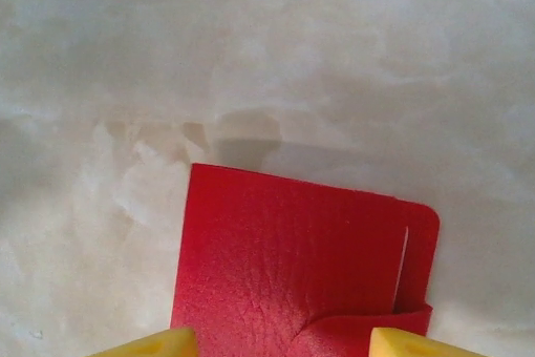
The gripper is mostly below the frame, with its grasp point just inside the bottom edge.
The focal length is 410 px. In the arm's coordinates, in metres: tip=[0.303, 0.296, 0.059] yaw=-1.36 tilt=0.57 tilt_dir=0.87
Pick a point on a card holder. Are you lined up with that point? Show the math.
Card holder: pixel (293, 263)
Spot straight below the gripper: (322, 310)
Error right in the image ≈ -0.009 m
Error up in the image ≈ 0.013 m
Image right, in the arm's axes = (cos(yaw), sin(yaw)) = (cos(-1.36), sin(-1.36)) = (0.209, -0.978)
Image up, in the arm's axes = (-sin(yaw), cos(yaw)) = (0.978, 0.209)
Move = error right × image right + error up × image up = -0.009 × (0.209, -0.978) + 0.013 × (0.978, 0.209) = (0.011, 0.012) m
Goal = tip + move = (0.303, 0.296) + (0.011, 0.012) = (0.314, 0.308) m
Distance to move = √(0.011² + 0.012²) = 0.016 m
Lined up (within 0.02 m)? 0.016 < 0.02, so yes
